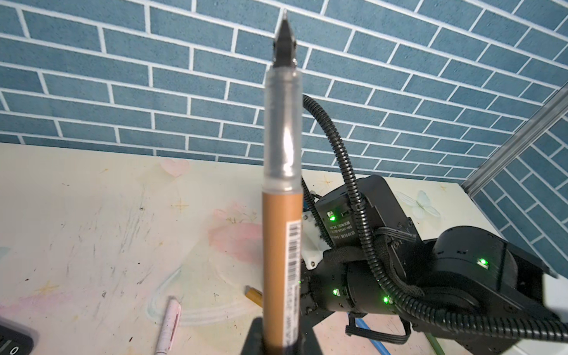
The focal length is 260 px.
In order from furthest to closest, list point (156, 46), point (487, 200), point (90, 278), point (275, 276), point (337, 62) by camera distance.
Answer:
1. point (487, 200)
2. point (337, 62)
3. point (156, 46)
4. point (90, 278)
5. point (275, 276)

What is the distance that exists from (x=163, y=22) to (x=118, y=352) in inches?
16.01

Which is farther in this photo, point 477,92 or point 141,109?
point 477,92

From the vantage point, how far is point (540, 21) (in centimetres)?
49.0

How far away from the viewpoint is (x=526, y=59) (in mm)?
544

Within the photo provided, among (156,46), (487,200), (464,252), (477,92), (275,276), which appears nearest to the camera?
(275,276)

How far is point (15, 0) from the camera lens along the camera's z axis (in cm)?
32.5

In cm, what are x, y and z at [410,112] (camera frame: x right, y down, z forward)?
(27.6, -13.2, 58.0)

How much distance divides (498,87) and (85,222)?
82.9 cm

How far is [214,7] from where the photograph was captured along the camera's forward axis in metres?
0.37

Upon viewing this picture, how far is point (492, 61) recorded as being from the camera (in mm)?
532

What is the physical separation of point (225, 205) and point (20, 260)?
0.932 feet

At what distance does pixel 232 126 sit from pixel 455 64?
1.486 ft

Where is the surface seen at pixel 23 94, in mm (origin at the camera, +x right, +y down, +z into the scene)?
(-411, -123, 401)

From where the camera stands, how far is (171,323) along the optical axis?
0.33m

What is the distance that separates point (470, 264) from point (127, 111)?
1.688ft

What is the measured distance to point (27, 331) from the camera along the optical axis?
28.6cm

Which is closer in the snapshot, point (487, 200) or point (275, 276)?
point (275, 276)

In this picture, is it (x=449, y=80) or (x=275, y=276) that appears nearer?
(x=275, y=276)

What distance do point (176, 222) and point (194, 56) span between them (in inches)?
9.96

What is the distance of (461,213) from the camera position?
0.70 m

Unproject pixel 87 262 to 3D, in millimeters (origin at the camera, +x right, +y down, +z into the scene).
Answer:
(-270, 109, 351)

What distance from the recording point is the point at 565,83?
0.61 metres
